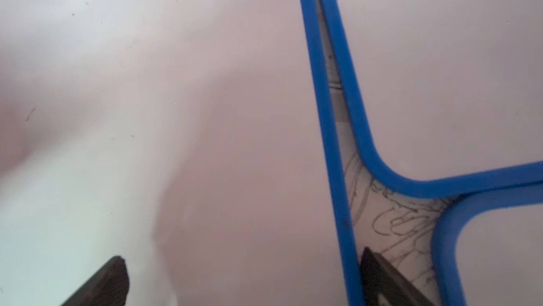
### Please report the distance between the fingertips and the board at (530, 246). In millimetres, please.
96

